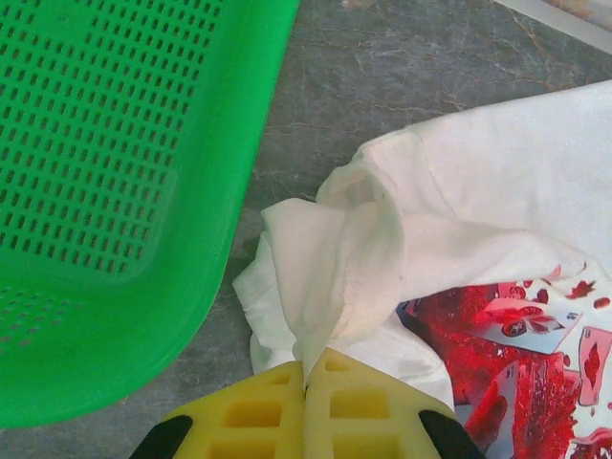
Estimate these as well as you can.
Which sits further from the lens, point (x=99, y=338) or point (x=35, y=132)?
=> point (x=35, y=132)
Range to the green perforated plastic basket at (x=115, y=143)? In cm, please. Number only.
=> 22.8
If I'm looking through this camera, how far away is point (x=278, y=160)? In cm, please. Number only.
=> 24.9
